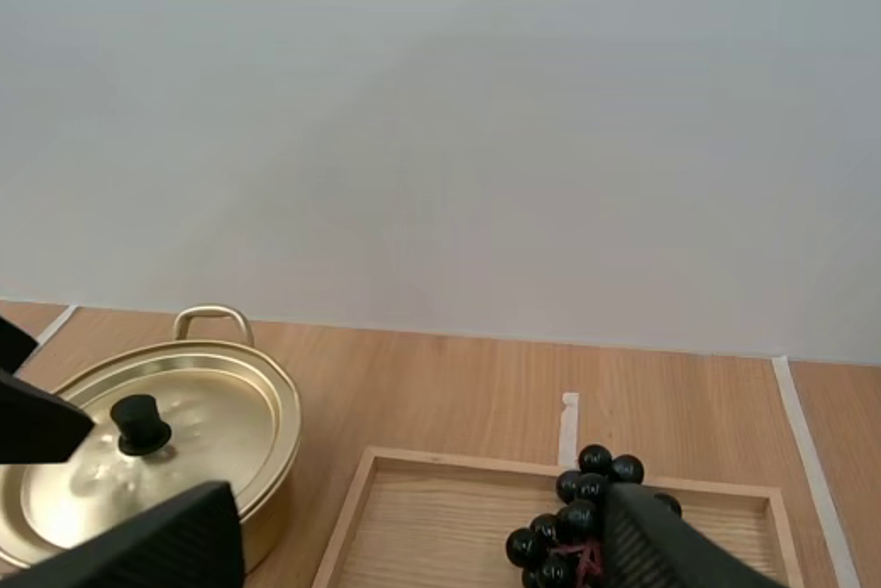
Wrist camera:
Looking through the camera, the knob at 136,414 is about 34.4 cm away.
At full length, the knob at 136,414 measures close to 3.3 cm.
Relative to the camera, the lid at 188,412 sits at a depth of 37.9 cm.
